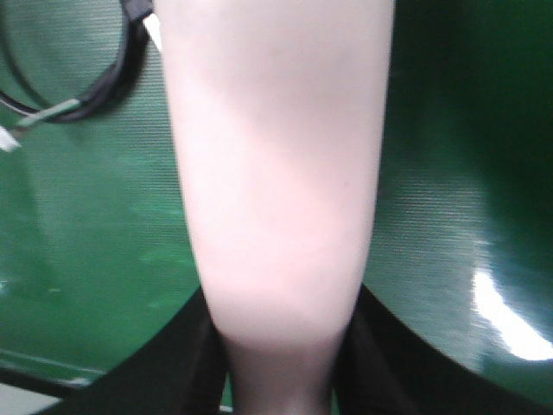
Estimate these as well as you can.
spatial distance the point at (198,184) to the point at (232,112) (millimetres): 17
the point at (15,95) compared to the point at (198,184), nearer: point at (198,184)
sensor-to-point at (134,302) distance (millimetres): 183
